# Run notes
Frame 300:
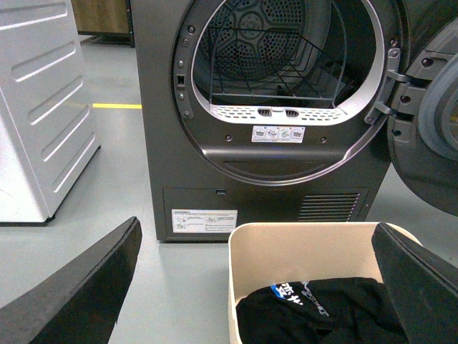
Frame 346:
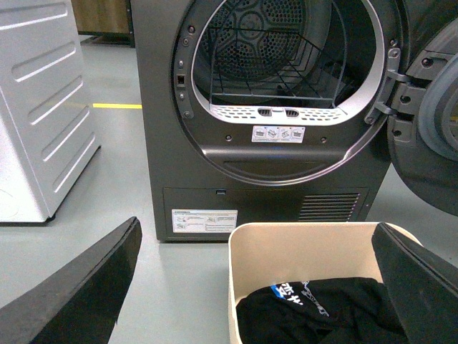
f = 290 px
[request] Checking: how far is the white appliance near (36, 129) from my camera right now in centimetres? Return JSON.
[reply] {"result_cm": 74.2}
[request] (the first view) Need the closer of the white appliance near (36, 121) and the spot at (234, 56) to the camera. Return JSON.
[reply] {"result": "white appliance near (36, 121)"}
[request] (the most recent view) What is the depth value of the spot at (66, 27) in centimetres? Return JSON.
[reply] {"result_cm": 88.5}
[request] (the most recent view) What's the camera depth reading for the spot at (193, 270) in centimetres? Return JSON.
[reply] {"result_cm": 70.8}
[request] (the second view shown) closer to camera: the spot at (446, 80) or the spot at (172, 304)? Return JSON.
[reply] {"result": "spot at (446, 80)"}
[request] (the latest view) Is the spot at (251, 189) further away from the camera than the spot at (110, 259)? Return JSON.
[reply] {"result": true}
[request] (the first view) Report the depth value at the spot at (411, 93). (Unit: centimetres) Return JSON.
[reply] {"result_cm": 54.3}
